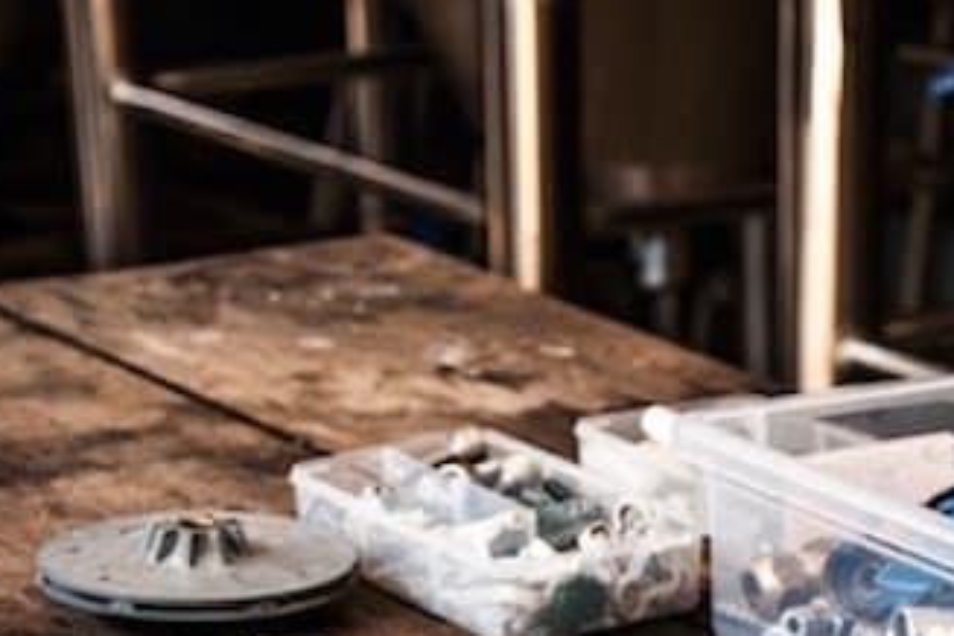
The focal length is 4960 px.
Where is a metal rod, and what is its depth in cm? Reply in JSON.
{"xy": [293, 150], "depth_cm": 374.9}
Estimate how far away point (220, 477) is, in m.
2.39
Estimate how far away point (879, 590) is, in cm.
203.6
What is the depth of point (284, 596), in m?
2.15
